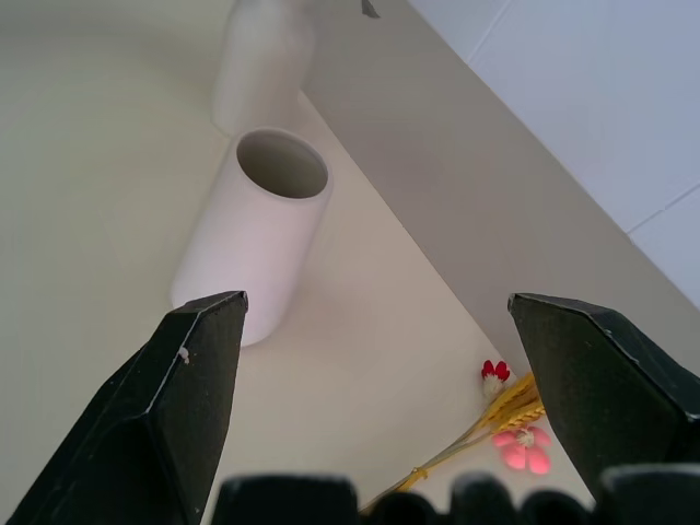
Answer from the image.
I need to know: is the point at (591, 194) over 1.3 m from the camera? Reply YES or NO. NO.
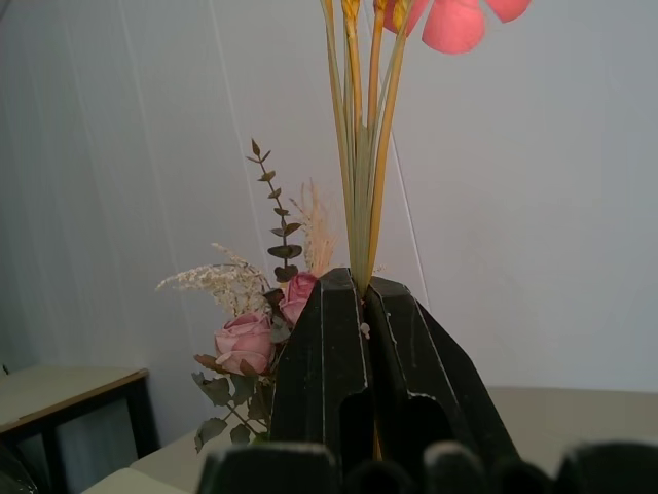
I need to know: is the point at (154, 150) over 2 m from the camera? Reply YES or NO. NO.
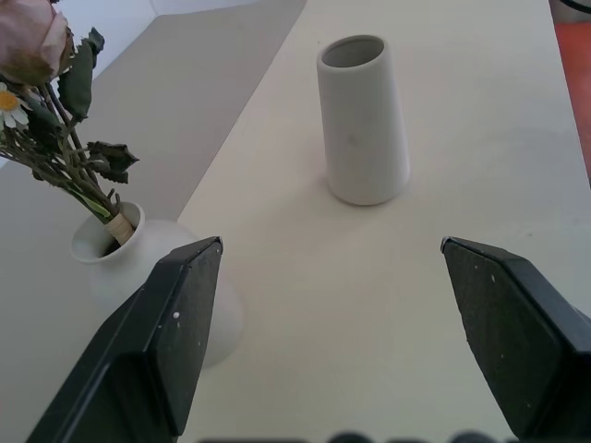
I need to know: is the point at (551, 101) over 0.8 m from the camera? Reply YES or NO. NO.
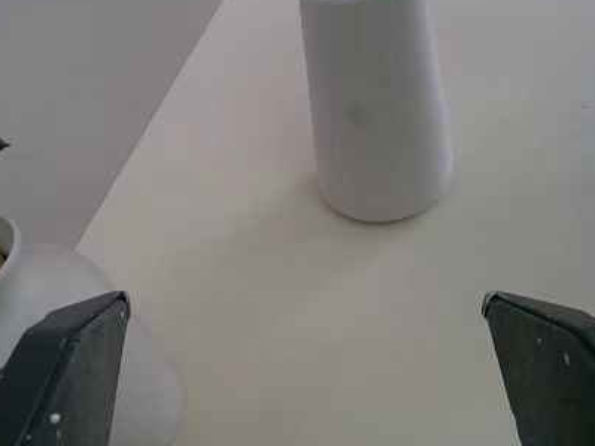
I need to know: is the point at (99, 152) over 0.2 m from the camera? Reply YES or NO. YES.
